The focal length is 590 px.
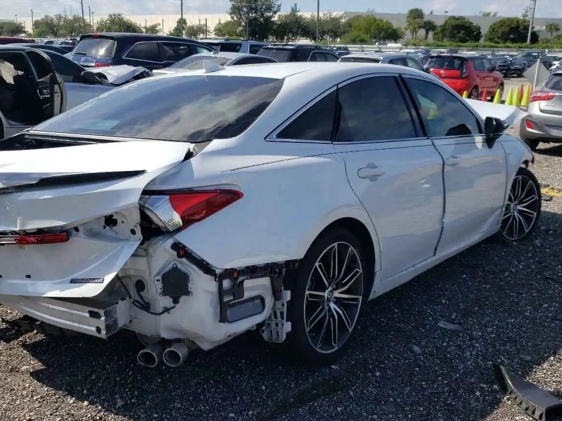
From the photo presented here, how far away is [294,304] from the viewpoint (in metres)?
3.12

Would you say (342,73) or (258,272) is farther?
(342,73)

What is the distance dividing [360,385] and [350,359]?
0.30 metres

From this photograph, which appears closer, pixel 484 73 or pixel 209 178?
pixel 209 178

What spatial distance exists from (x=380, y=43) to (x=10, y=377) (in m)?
72.8

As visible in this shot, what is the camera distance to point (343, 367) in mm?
3525

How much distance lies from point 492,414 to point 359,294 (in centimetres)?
97

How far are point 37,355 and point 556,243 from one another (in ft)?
16.2

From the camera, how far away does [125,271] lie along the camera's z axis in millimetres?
2742

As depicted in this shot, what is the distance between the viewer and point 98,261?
8.65ft

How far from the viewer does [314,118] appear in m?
3.51

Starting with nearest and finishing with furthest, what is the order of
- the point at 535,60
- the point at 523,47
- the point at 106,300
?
the point at 106,300
the point at 535,60
the point at 523,47

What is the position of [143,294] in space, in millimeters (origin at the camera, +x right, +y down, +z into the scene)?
(-659, 400, 2764)

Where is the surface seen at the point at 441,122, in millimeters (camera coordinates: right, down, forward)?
(1224, -679, 4624)

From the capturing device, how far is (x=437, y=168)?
14.0 feet

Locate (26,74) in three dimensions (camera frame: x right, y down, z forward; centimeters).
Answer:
(-405, -216, 909)

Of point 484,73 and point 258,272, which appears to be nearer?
point 258,272

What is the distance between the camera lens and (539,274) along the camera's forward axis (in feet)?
17.0

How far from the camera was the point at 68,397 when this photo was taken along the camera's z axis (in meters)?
3.06

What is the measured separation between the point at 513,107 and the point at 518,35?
268 feet

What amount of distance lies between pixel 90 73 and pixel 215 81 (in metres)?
5.87

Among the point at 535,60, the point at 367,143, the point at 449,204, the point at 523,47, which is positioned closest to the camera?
the point at 367,143

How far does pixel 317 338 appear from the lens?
134 inches
